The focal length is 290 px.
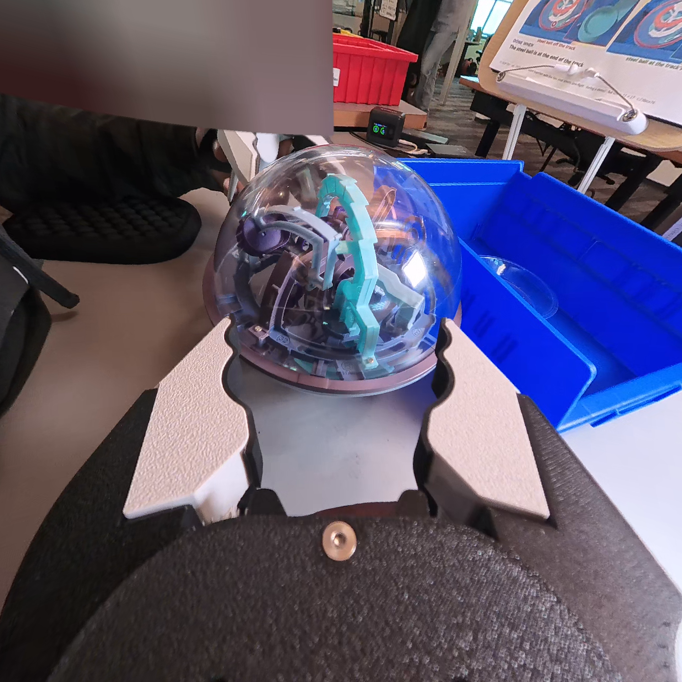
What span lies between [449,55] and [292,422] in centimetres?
662.6

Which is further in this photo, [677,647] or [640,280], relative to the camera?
[640,280]

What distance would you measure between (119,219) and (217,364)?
331mm

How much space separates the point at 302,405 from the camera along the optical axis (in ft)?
0.728

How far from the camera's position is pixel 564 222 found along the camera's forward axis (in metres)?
0.325

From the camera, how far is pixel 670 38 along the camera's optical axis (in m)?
0.304

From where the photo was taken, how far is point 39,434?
0.185 meters

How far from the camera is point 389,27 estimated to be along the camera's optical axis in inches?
74.85

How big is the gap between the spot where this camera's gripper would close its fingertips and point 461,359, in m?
0.070

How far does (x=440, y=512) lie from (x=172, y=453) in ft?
0.230

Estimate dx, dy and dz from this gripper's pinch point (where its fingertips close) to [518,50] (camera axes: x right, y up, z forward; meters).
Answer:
(0.253, 0.401, 0.257)

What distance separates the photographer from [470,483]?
0.062 meters

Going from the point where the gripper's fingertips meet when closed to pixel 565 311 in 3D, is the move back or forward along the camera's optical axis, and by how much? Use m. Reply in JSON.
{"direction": "forward", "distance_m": 0.181}

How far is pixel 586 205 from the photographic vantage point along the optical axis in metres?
0.304

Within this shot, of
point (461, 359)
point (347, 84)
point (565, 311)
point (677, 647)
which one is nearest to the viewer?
point (461, 359)

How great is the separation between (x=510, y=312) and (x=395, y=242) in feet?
0.328

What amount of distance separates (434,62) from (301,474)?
4387mm

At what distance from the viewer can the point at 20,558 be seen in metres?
0.147

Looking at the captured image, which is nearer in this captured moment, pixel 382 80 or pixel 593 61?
pixel 593 61

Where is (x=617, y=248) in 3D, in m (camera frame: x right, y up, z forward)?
(0.276, 0.092, 0.285)

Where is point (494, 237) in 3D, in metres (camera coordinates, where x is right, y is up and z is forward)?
(0.217, 0.147, 0.404)

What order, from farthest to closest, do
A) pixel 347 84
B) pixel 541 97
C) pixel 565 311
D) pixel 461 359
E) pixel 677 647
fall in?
pixel 347 84, pixel 541 97, pixel 565 311, pixel 677 647, pixel 461 359

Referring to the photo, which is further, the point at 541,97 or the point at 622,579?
the point at 541,97

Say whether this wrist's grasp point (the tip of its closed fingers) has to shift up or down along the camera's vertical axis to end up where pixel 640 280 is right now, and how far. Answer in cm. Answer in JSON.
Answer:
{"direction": "up", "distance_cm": 4.3}

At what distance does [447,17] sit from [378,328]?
13.813 ft

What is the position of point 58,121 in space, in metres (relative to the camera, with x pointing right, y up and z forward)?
(-0.286, 0.223, 0.290)

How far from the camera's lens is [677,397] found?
0.275 meters
